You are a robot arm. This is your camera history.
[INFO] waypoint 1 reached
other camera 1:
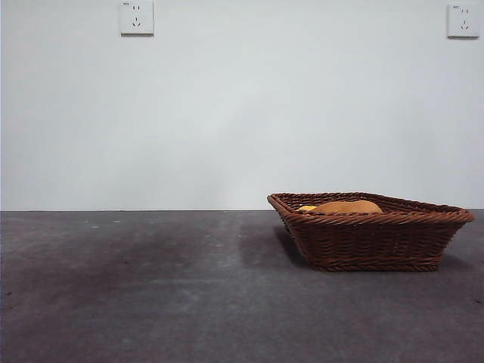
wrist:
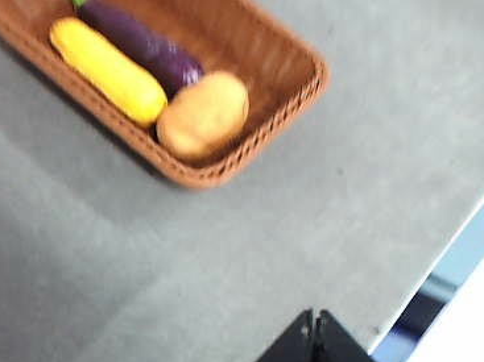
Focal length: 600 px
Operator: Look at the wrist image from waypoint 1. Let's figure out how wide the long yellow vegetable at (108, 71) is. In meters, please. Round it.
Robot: 0.04 meters.
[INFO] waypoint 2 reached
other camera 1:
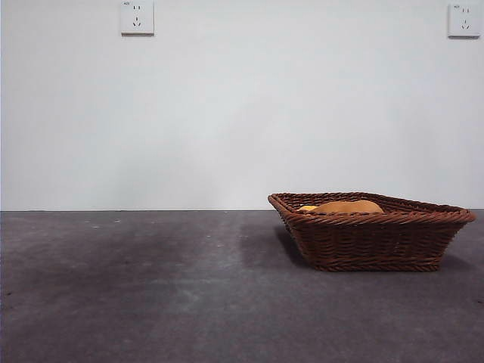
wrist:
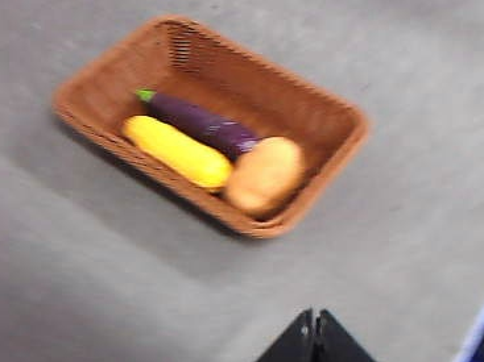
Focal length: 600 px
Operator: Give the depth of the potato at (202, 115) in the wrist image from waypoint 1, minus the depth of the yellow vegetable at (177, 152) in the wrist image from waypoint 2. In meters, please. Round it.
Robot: -0.08 meters.
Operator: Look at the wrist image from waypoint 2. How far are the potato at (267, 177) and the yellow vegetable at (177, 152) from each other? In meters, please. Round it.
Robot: 0.10 meters.
